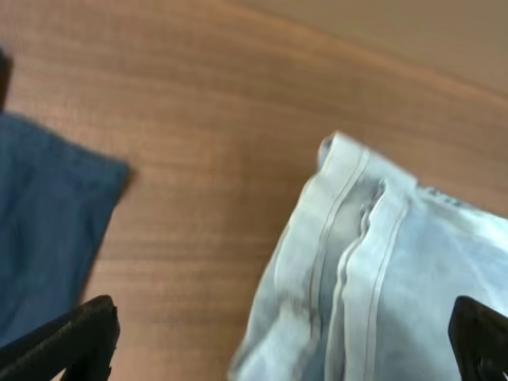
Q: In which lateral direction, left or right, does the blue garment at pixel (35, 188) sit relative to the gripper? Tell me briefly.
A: The blue garment at pixel (35, 188)? left.
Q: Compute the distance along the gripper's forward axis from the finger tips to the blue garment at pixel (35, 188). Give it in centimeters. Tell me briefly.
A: I'd say 12.0cm.
